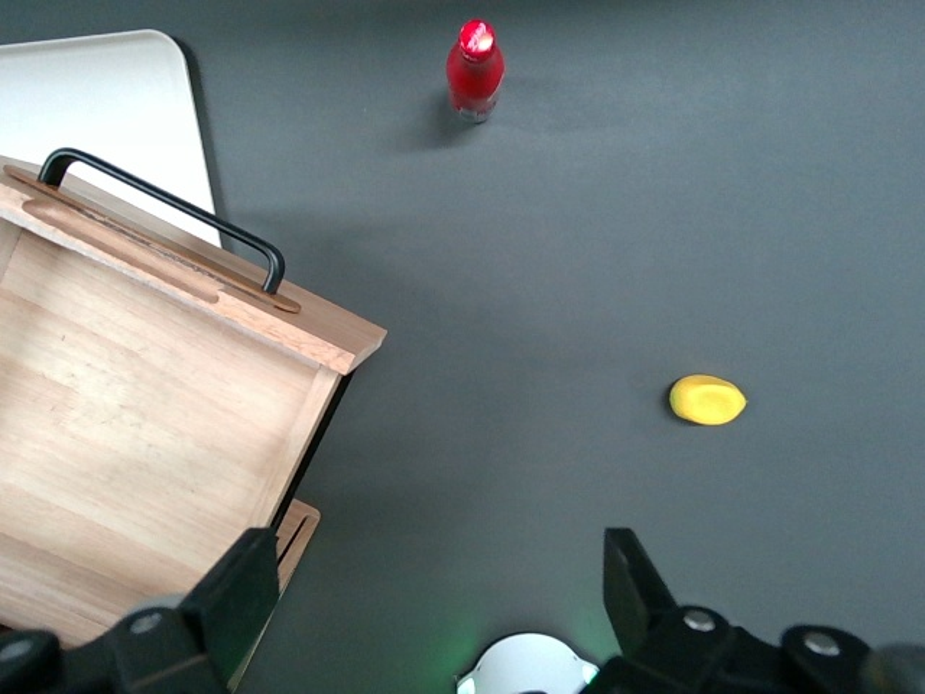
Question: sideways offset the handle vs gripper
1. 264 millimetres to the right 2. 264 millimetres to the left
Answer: 2

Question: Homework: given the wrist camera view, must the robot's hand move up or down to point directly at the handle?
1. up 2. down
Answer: 1

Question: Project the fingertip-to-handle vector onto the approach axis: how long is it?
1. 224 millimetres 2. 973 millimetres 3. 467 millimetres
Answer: 1

